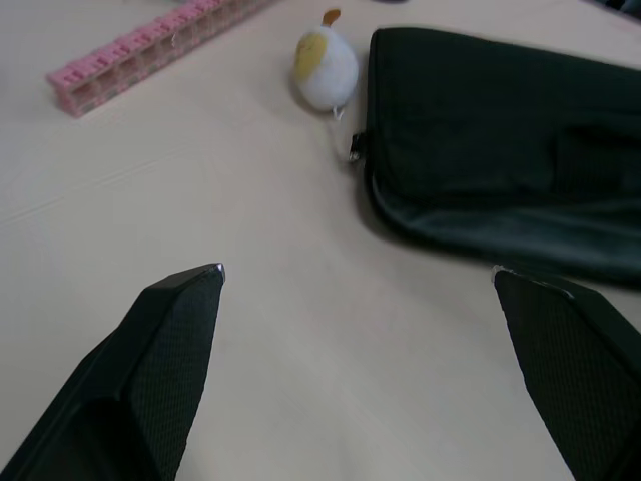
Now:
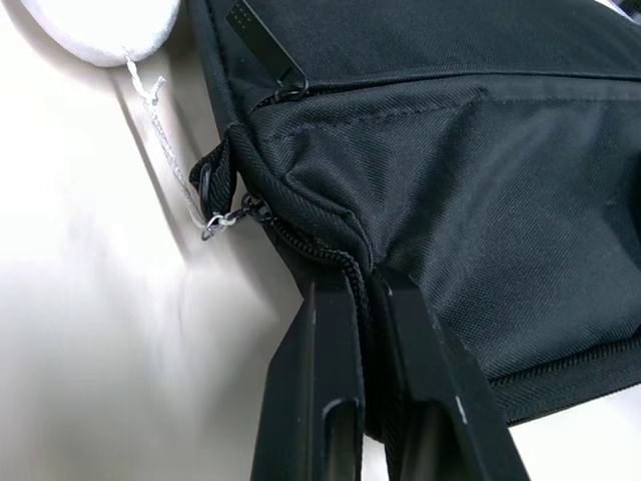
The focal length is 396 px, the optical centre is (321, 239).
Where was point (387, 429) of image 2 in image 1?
on the gripper
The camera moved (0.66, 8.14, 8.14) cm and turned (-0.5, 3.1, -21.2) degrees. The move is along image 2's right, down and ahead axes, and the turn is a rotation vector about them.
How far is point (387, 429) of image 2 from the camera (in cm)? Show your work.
In image 1: it moves with the camera, so can't triangulate
Depth by eye ≈ 6.9 cm
